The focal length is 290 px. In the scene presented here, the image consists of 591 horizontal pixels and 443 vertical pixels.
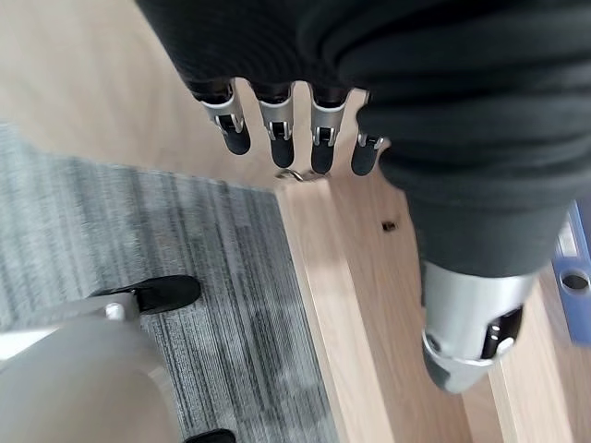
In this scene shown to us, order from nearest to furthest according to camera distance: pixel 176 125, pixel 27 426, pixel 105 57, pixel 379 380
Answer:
pixel 27 426 → pixel 105 57 → pixel 176 125 → pixel 379 380

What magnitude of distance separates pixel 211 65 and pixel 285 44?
26 millimetres

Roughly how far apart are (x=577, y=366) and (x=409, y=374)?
40.4 cm

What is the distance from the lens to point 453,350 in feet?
0.25

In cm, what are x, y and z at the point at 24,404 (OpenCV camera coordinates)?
(-16.0, 9.7, 16.4)

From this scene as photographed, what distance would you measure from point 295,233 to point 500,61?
1.911 feet

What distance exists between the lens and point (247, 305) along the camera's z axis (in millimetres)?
625

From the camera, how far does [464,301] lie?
0.217 ft

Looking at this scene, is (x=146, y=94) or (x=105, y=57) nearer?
(x=105, y=57)

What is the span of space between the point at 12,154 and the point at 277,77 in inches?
25.13

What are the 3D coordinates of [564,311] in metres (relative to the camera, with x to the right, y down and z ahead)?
(0.294, 0.083, 0.324)

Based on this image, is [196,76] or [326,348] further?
[326,348]

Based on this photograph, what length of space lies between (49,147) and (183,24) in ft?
1.75

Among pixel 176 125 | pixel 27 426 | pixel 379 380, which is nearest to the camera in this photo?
pixel 27 426

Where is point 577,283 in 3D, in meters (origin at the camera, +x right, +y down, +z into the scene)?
(0.293, 0.049, 0.307)

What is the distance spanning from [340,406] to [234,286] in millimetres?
343

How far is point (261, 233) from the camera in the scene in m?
0.65

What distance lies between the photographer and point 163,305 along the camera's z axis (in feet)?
1.75

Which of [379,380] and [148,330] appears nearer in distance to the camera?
[148,330]

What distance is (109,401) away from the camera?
0.633ft

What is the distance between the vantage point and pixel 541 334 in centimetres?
30.5

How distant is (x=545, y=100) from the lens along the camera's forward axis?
0.139 ft

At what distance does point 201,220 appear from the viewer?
0.60m
